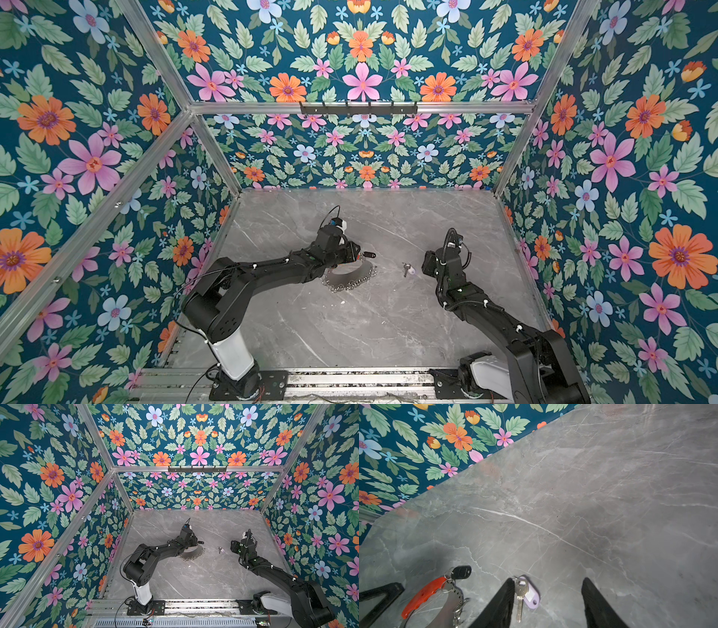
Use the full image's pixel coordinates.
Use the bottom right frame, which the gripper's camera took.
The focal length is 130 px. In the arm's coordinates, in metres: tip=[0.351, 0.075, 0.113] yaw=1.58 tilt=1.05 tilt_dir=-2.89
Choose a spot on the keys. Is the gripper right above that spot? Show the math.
Keys: pixel (520, 593)
Where the gripper would land: (574, 586)
Offset right in the image ~ -0.083 m
Offset up in the image ~ -0.007 m
Image right, in the arm's axes = (cos(yaw), sin(yaw)) = (cos(1.58), sin(1.58)) = (-0.009, 1.000)
Image up, in the arm's axes = (-sin(yaw), cos(yaw)) = (-1.000, -0.009)
Move = offset right * image right + offset up * image up = -0.083 * (-0.009, 1.000) + (-0.007) * (-1.000, -0.009) = (0.008, -0.083) m
New position = tip + move = (0.351, 0.075) + (0.008, -0.083) = (0.359, -0.008) m
Distance to move = sqrt(0.008**2 + (-0.083)**2) = 0.083 m
Lined up (within 0.02 m)? 0.083 >= 0.02, so no
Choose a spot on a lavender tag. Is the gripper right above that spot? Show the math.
Lavender tag: pixel (532, 597)
Where the gripper would land: (574, 586)
Offset right in the image ~ -0.063 m
Offset up in the image ~ -0.011 m
Image right, in the arm's axes = (cos(yaw), sin(yaw)) = (cos(1.58), sin(1.58)) = (-0.009, 1.000)
Image up, in the arm's axes = (-sin(yaw), cos(yaw)) = (-1.000, -0.009)
Move = offset right * image right + offset up * image up = -0.063 * (-0.009, 1.000) + (-0.011) * (-1.000, -0.009) = (0.012, -0.063) m
New position = tip + move = (0.351, 0.075) + (0.012, -0.063) = (0.363, 0.012) m
Distance to move = sqrt(0.012**2 + (-0.063)**2) = 0.064 m
Lined up (within 0.02 m)? 0.064 >= 0.02, so no
